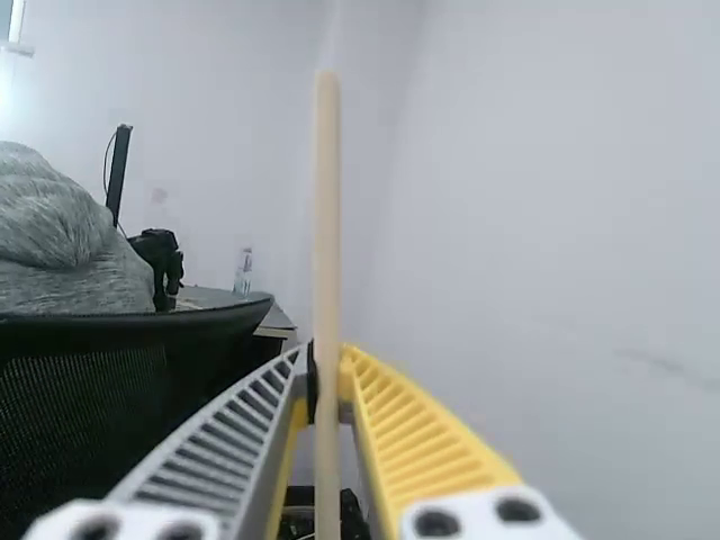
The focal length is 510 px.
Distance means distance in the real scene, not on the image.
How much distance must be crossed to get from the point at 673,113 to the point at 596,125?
0.441 feet

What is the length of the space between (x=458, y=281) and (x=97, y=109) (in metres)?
1.32

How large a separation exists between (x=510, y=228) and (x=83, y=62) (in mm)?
1467

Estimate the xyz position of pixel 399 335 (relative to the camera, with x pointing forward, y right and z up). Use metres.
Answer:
(1.386, 0.142, -0.197)

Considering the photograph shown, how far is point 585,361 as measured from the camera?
843mm

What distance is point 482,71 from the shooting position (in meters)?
1.21

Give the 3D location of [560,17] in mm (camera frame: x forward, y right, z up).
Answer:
(1009, 419, 484)

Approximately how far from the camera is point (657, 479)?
71.6 cm

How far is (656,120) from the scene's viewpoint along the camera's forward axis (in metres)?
0.79

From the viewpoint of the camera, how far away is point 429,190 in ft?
4.40

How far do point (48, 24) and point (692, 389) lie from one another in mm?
1953

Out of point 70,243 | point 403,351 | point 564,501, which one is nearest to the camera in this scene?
point 70,243

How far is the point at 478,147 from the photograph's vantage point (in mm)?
1177

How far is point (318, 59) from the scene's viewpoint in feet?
5.97

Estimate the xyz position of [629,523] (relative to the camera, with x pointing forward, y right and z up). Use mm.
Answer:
(744, 410, -379)

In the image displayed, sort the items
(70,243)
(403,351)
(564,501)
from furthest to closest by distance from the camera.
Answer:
(403,351), (564,501), (70,243)

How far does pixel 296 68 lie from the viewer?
5.940 ft

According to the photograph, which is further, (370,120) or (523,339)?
(370,120)

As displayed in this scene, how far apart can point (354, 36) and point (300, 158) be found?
1.461ft

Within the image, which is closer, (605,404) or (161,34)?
(605,404)

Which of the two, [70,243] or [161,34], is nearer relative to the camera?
[70,243]

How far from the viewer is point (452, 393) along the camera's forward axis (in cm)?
114.9

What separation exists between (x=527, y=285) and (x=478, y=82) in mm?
526
